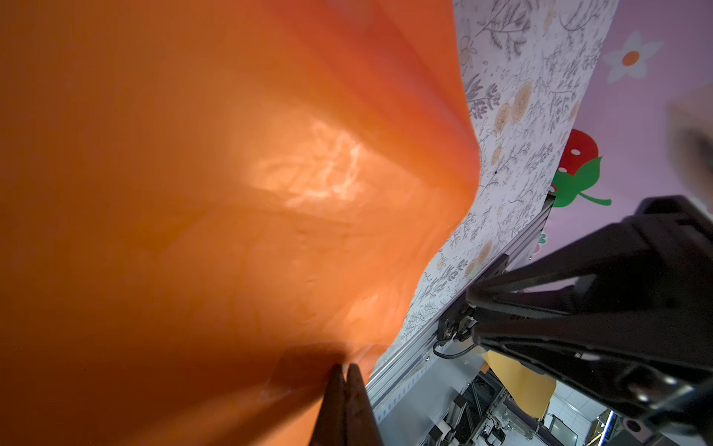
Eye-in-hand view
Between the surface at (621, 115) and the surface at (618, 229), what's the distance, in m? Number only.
0.497
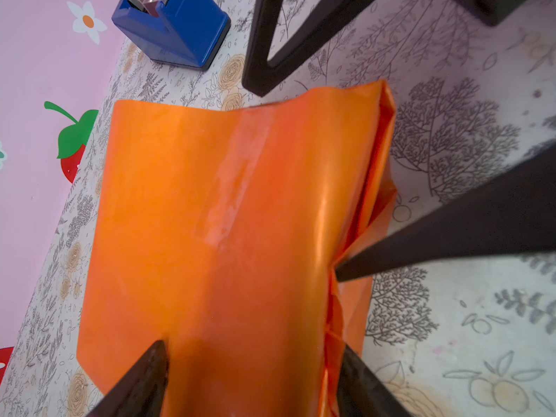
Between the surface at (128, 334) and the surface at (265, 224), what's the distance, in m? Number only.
0.085
